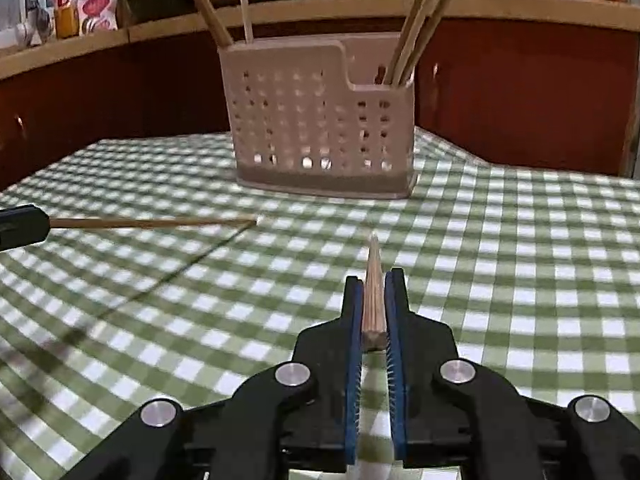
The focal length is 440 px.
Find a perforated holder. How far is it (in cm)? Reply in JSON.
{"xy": [315, 124], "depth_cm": 38.3}
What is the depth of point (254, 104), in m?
0.396
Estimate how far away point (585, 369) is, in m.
0.197
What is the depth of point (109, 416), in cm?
17.3
